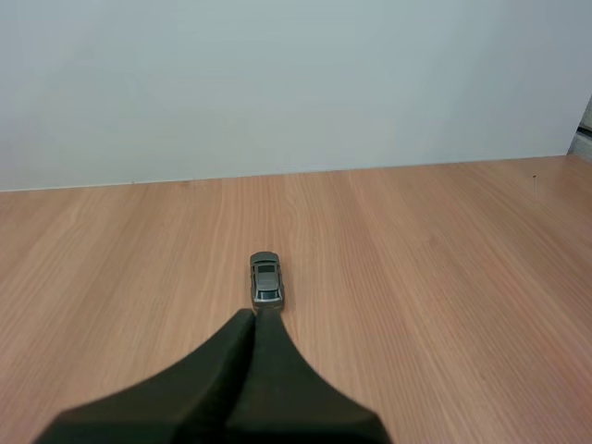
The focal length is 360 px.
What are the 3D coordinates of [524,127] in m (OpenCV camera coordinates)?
(0.298, -0.130, 0.469)

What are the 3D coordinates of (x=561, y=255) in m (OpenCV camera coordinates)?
(0.245, 0.028, 0.329)

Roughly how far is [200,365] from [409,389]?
19.6 centimetres

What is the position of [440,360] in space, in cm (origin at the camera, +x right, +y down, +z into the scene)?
(9.8, 9.3, 24.6)

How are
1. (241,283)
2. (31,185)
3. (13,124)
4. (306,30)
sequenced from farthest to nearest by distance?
(31,185) → (13,124) → (306,30) → (241,283)

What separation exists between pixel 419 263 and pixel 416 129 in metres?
0.210

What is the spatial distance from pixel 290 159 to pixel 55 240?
0.283 m

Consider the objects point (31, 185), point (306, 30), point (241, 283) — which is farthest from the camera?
point (31, 185)

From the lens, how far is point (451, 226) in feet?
1.217

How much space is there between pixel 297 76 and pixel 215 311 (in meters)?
0.279

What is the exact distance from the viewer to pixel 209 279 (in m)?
0.317

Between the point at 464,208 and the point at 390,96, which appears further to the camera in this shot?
the point at 390,96

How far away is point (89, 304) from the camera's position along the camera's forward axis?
297mm

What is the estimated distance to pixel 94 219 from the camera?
1.315 feet

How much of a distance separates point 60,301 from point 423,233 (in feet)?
1.111

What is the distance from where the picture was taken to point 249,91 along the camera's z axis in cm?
41.8

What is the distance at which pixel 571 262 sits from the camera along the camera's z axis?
32.2 centimetres

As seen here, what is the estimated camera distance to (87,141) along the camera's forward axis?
17.24 inches

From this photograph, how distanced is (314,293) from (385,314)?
0.059 meters

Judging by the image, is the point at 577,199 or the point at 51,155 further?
the point at 51,155

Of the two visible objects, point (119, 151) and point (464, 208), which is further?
point (119, 151)

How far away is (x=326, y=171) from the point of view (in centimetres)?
47.8

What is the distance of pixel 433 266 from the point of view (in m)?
0.322
